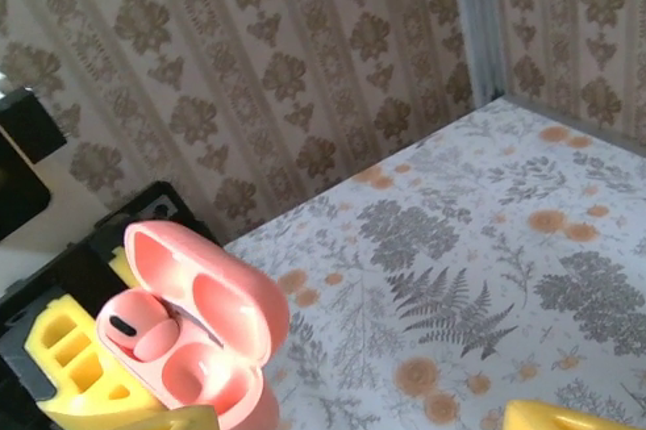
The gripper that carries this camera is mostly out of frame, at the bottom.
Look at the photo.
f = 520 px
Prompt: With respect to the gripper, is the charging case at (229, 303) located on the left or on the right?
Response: The answer is left.

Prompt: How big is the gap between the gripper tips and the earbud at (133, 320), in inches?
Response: roughly 2.9 inches

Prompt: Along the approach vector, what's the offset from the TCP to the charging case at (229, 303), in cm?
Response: About 3.6 centimetres.

